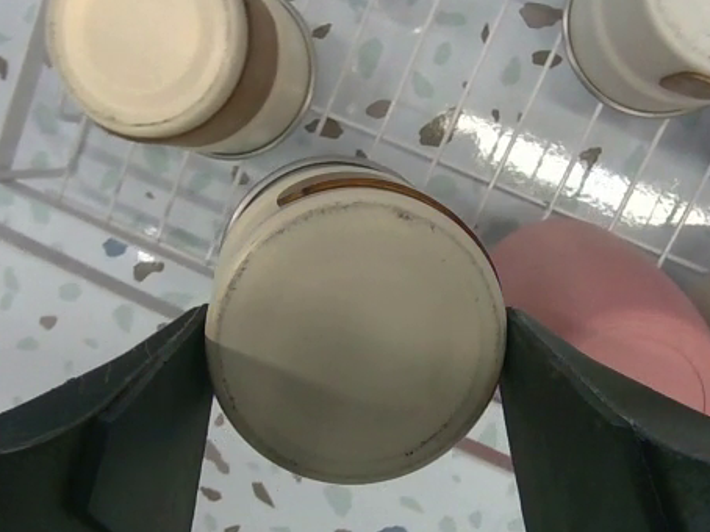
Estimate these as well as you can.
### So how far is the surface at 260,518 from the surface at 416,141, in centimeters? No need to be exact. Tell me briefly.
My estimate is 23cm.

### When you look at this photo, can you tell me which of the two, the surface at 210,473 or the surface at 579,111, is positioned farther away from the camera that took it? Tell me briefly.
The surface at 210,473 is the more distant one.

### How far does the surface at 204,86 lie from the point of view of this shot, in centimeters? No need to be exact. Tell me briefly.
Roughly 19cm.

